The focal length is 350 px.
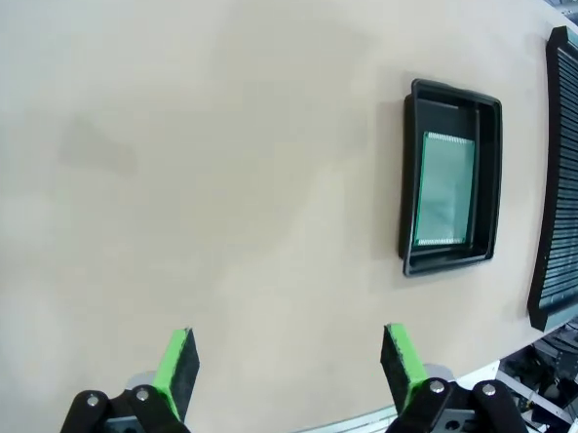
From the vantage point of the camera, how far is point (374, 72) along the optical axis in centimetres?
31.3

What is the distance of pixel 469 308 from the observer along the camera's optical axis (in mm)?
412

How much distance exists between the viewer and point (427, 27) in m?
0.325

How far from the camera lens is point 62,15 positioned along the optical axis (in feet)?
0.704

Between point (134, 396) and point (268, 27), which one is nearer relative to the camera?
point (134, 396)

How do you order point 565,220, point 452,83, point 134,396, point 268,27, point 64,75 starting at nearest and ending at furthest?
point 134,396 < point 64,75 < point 268,27 < point 452,83 < point 565,220

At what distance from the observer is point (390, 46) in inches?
12.36

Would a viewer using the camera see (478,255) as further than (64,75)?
Yes

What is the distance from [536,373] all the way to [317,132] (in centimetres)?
266.2

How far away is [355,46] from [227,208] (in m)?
0.193

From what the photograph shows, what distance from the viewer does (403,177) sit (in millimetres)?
342

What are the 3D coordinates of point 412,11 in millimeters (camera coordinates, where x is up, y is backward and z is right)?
(221, -316, 132)

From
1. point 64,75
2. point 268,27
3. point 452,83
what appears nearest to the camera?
point 64,75

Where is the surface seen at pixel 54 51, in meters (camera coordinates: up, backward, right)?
(0.137, -0.219, -0.193)

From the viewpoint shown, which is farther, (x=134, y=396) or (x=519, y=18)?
(x=519, y=18)

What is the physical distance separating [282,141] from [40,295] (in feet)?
0.832

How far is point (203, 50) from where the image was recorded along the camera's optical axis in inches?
10.28

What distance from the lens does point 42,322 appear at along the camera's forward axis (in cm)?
25.0

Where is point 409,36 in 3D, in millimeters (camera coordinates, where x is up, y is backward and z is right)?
(189, -320, 126)

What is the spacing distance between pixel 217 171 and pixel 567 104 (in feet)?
1.719

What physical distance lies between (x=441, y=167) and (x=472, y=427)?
31.6 cm

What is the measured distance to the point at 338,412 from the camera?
1.211 feet

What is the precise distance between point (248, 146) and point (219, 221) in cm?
6.7
